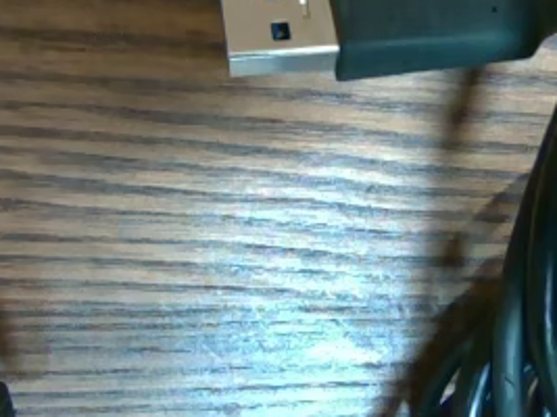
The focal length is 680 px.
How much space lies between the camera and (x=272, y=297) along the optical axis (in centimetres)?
10.6

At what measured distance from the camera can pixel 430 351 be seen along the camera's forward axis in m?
0.113

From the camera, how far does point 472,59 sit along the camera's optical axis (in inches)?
3.21

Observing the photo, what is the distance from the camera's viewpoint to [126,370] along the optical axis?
111 millimetres

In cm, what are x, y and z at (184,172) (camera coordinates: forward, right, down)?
(9.6, -1.3, -0.5)

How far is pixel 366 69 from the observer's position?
3.13 inches

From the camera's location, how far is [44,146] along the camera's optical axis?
0.306 feet

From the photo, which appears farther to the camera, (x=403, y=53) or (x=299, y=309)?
(x=299, y=309)

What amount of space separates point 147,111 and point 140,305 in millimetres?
31

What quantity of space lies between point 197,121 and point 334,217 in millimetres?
24

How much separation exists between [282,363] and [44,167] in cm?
4.8

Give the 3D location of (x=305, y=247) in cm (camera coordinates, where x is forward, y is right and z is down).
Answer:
(10.2, 0.4, 0.6)

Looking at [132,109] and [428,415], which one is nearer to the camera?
[132,109]

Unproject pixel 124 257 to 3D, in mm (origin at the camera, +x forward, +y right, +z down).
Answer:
(102, -22, 7)

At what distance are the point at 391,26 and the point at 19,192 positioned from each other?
0.180 feet

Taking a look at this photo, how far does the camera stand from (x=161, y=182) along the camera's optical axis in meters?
0.096

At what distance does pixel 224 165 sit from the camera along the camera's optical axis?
0.315 ft

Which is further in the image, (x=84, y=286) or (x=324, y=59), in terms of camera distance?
(x=84, y=286)

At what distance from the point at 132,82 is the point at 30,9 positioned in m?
0.014

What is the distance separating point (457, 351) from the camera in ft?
0.367
